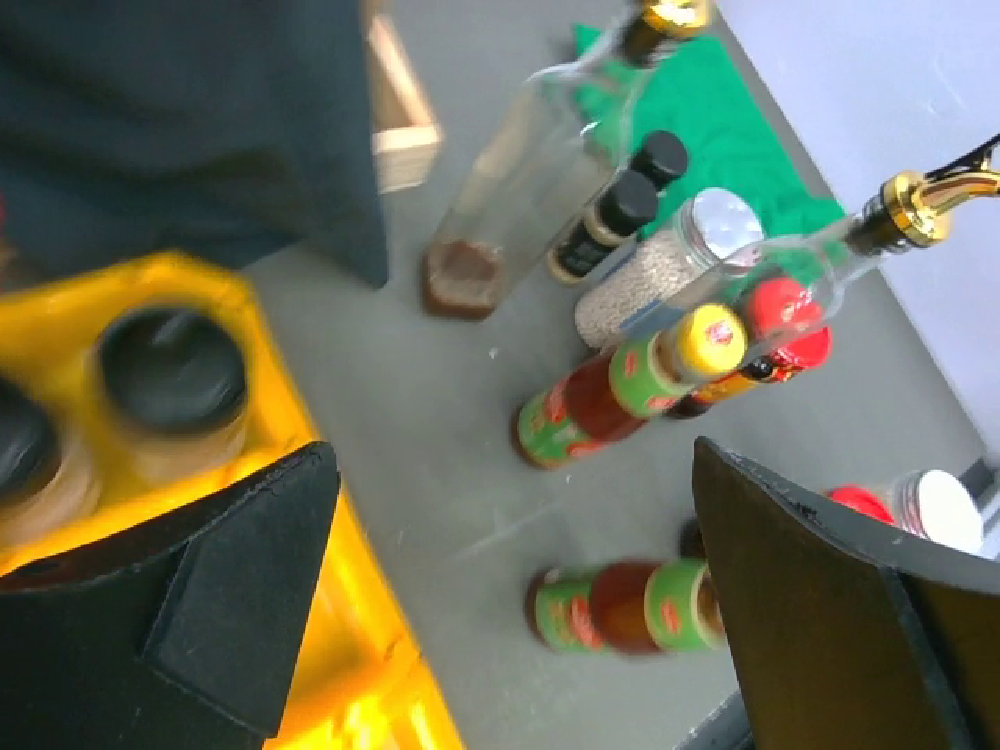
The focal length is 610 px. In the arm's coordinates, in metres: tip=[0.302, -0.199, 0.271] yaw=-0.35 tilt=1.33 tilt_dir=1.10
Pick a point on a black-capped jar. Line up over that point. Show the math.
Black-capped jar: pixel (172, 366)
Spot straight below the gripper: (356, 563)
Offset right in the picture: about -0.097 m
Offset up in the picture: about 0.064 m
Picture right, in the arm's axes = (cos(yaw), sin(yaw)) = (cos(-0.35), sin(-0.35)) = (0.939, -0.343)
Picture up, in the arm's axes = (-sin(yaw), cos(yaw)) = (0.343, 0.939)
Move = offset right * picture right + offset up * picture up = -0.097 * (0.939, -0.343) + 0.064 * (0.343, 0.939) = (-0.069, 0.093) m
Goal = tip + move = (0.302, -0.199) + (-0.069, 0.093) = (0.233, -0.106) m
Length of the move = sqrt((-0.069)^2 + 0.093^2) = 0.116 m
Lined up before the move (within 0.02 m)? 0.116 >= 0.02, so no
